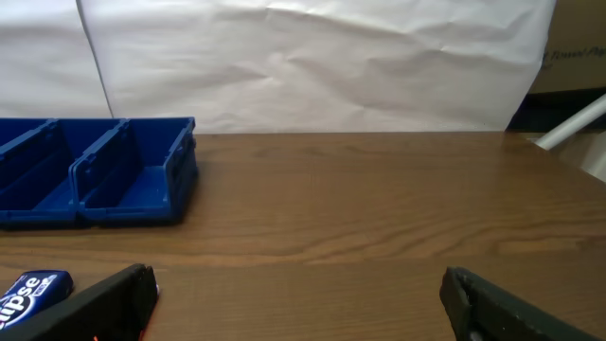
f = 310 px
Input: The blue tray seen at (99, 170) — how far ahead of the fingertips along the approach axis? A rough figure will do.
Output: The fingertips would draw even with the blue tray seen at (99, 170) after a forward move of 25 centimeters.
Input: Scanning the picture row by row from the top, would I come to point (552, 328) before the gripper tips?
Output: No.
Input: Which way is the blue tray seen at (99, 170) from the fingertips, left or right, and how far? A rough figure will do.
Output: Lining my fingers up with the blue tray seen at (99, 170) takes a sideways move of 25 centimeters to the left.
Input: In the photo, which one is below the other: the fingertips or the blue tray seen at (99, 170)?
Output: The fingertips appear below the blue tray seen at (99, 170) in the photo.
